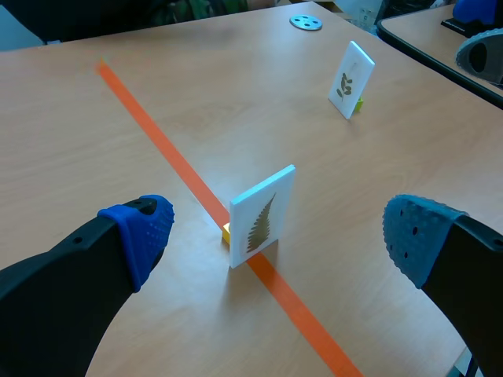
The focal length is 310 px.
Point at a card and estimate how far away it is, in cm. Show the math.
Location: (357, 66)
Edges: (337, 108), (363, 51)
Size in pixels = √((363 - 337)² + (108 - 51)²) = 63 px
Physical size ≈ 9.2 cm
Distance from the camera = focal length × physical size / size in pixels = 310 × 9.2 / 63 = 45.3 cm
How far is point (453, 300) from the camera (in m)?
0.087
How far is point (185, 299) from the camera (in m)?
0.282
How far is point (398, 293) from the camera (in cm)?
31.2
